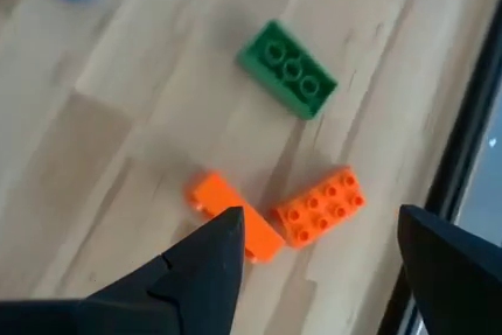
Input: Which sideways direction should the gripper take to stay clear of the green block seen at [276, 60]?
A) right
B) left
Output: A) right
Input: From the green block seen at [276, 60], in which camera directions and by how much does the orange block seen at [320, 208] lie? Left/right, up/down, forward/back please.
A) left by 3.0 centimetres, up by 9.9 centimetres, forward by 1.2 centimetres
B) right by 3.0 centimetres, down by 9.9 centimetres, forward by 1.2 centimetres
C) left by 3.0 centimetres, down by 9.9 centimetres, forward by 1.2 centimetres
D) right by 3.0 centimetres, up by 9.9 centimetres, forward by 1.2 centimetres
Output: B) right by 3.0 centimetres, down by 9.9 centimetres, forward by 1.2 centimetres
